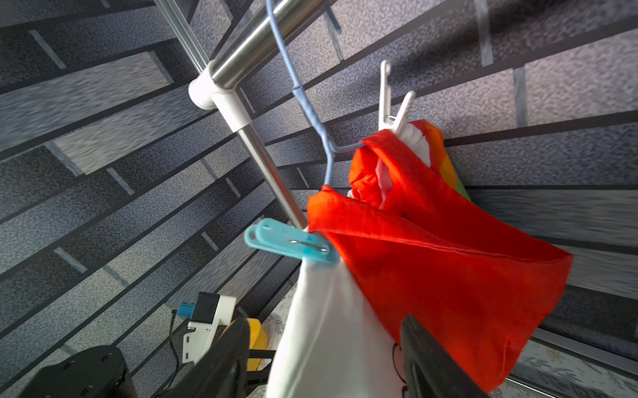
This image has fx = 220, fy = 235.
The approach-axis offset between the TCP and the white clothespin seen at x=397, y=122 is 16.1 centimetres.
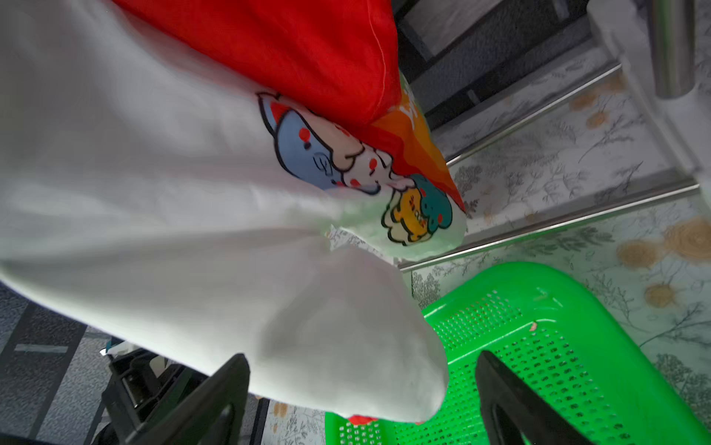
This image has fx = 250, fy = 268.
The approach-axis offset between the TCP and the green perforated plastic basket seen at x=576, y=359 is 11.1 centimetres.
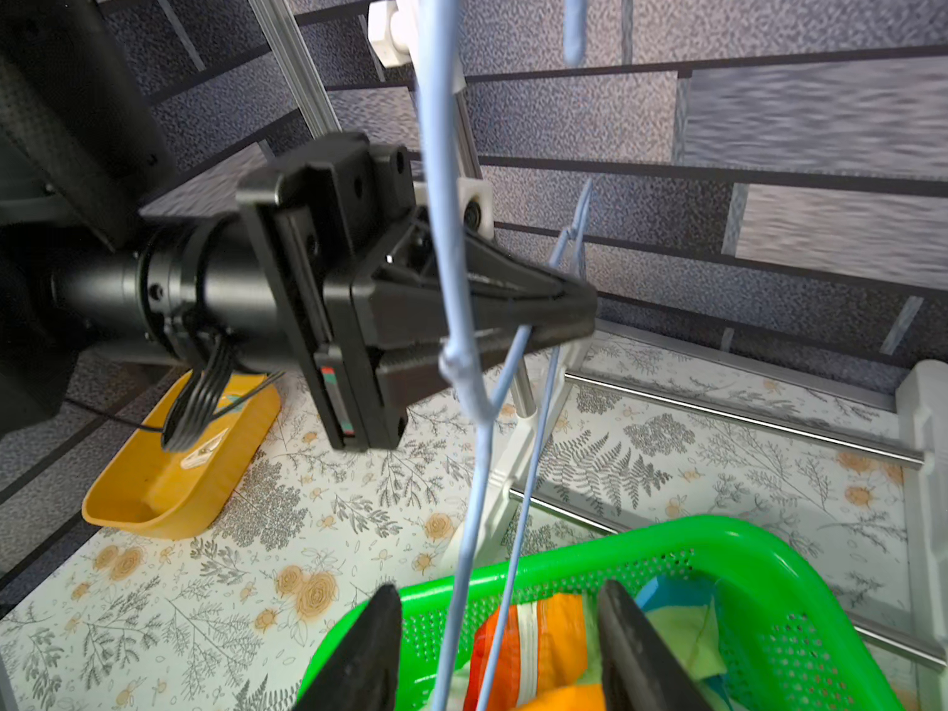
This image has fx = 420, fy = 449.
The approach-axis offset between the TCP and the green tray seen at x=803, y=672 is 11.4 centimetres.
